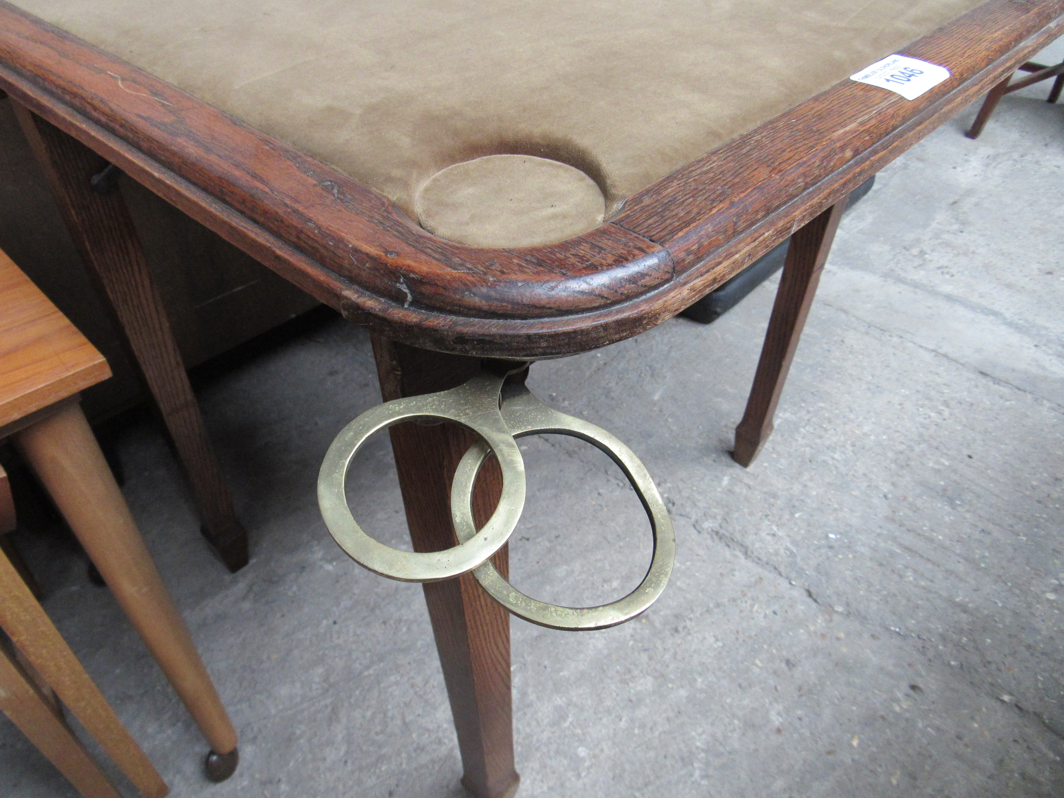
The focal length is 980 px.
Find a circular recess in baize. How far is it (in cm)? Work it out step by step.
Position in the image: (510, 202)
Edges: (416, 202), (603, 200)
Span in the image = sqrt((603 - 416)**2 + (202 - 200)**2) = 187 px
True span ~ 9.4 cm
Distance from the camera = focal length * true span / span in the image = 980 * 9.4 / 187 = 49.3 cm
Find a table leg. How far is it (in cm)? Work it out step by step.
Position in the image: (138, 317)
Edges: (17, 103), (244, 563)
Span in the image = sqrt((244 - 17)**2 + (563 - 103)**2) = 513 px
True span ~ 45.6 cm
Distance from the camera = focal length * true span / span in the image = 980 * 45.6 / 513 = 87.1 cm
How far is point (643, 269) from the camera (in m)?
0.438
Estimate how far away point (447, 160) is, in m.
0.526
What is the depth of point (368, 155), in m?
0.518
